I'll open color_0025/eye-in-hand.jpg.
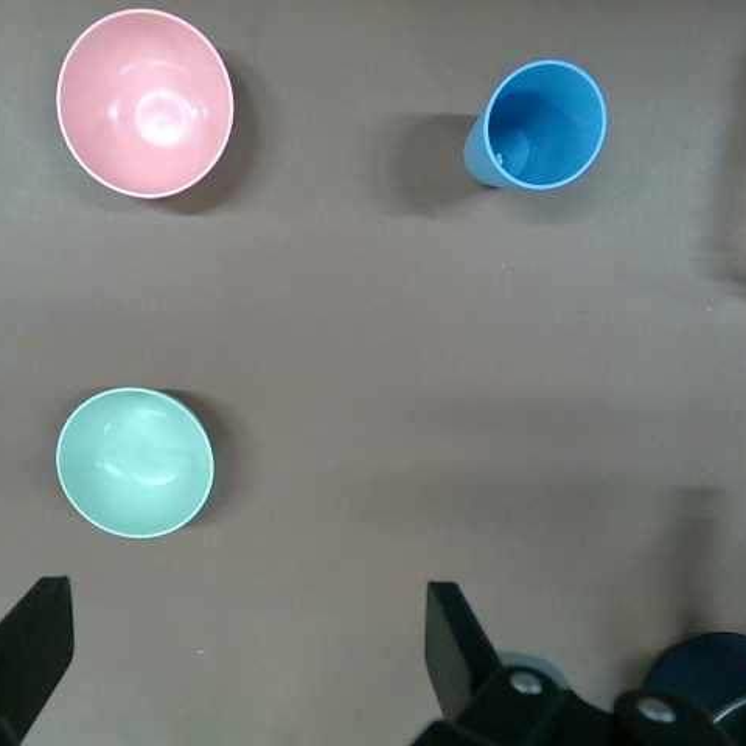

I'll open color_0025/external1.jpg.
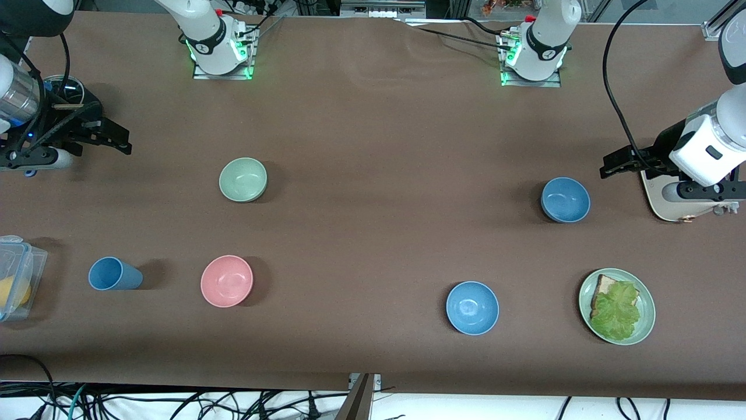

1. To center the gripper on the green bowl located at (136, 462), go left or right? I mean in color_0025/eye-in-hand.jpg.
Left
